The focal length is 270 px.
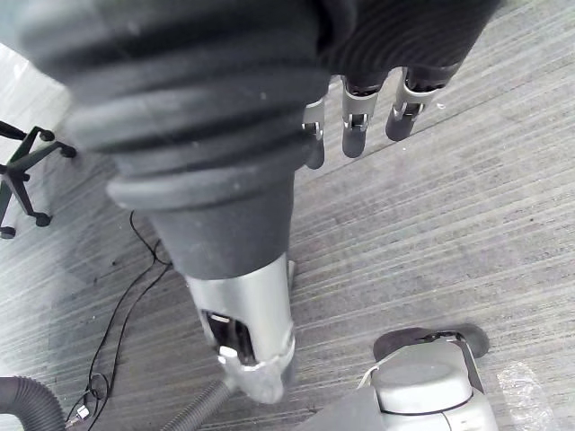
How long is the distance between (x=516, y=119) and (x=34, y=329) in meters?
1.569

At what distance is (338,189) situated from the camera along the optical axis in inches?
25.56

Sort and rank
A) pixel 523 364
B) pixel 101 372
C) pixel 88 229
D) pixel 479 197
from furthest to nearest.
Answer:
pixel 88 229 → pixel 101 372 → pixel 479 197 → pixel 523 364

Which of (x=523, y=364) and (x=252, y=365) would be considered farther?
(x=523, y=364)

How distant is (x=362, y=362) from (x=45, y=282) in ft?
3.903

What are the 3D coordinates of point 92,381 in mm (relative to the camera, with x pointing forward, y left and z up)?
(822, 570, -471)

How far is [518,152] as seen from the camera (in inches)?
20.64

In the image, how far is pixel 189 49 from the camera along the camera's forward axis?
0.120ft

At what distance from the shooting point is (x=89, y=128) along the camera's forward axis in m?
0.042

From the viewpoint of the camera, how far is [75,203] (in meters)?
1.124

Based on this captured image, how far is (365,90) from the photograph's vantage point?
11.2 cm

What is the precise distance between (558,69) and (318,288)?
0.658m

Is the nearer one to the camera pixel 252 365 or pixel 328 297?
pixel 252 365

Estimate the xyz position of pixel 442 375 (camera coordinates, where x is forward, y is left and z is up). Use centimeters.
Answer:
(21.5, -12.8, -11.8)

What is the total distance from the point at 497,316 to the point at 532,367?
3.47 inches

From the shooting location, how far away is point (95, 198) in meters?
1.075

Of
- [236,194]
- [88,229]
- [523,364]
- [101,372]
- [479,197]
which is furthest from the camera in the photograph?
[88,229]

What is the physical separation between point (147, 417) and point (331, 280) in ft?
2.004

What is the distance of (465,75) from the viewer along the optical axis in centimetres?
59.6

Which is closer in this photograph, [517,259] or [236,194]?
[236,194]

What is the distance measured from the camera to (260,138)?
0.047 meters

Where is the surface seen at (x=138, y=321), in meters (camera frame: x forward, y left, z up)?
(0.815, 0.425, -0.286)

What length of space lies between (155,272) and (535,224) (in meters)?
0.929
